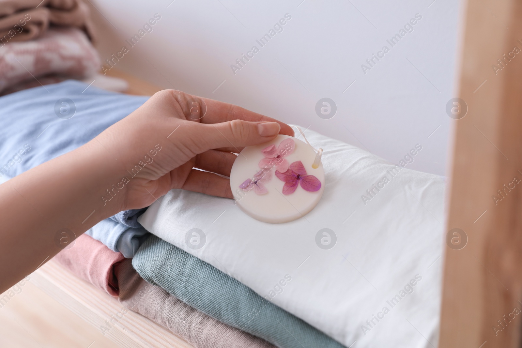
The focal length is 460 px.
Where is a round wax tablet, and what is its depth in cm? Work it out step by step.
Pixel: (277, 180)
Edge pixels: (231, 188), (324, 173)
Size in the image = sqrt((324 - 231)^2 + (188 - 173)^2) = 94 px
Actual size ≈ 6.7 cm
Distance = focal length * actual size / size in the image = 460 * 6.7 / 94 = 32.8 cm
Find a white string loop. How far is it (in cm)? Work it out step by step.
Pixel: (318, 151)
Edge pixels: (296, 126), (319, 163)
Size in the image = sqrt((319 - 296)^2 + (163 - 126)^2) = 44 px
Actual size ≈ 3.2 cm
Distance = focal length * actual size / size in the image = 460 * 3.2 / 44 = 33.5 cm
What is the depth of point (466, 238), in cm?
17.7
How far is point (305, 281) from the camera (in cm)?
28.2
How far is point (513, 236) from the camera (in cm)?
17.0
